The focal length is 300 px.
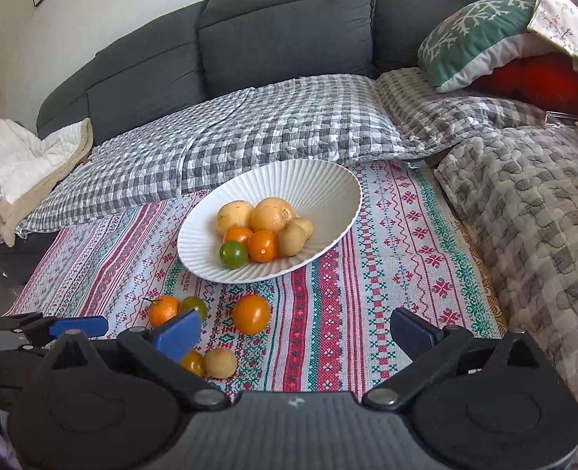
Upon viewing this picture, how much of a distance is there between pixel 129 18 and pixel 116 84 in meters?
0.371

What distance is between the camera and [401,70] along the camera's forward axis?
67.9 cm

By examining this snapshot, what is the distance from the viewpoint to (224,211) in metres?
0.327

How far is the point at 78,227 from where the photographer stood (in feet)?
1.815

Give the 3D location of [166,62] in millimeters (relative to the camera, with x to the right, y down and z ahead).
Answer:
(-452, -634, 881)

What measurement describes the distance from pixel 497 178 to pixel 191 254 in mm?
330

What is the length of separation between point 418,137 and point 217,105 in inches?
23.85

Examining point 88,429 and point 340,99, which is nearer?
point 88,429

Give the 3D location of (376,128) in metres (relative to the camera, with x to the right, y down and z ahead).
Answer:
(0.128, -0.158, 0.405)

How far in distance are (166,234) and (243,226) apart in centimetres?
15.9

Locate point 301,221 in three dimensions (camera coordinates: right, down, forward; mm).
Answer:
(12, -13, 291)

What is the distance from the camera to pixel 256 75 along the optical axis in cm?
82.0

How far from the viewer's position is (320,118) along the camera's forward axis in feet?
1.496

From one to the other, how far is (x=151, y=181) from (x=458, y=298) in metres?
0.503

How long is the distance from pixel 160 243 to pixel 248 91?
584 millimetres

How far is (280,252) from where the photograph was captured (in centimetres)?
27.7

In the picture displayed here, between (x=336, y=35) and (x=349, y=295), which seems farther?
(x=336, y=35)

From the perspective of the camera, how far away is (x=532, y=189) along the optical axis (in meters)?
0.201

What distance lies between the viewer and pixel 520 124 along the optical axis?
313 mm

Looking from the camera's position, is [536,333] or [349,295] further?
[349,295]

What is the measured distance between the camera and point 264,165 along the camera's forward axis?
1.334ft

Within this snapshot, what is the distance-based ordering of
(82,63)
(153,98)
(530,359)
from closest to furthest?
(530,359), (153,98), (82,63)

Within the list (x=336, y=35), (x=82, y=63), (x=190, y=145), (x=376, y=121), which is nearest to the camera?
(x=376, y=121)
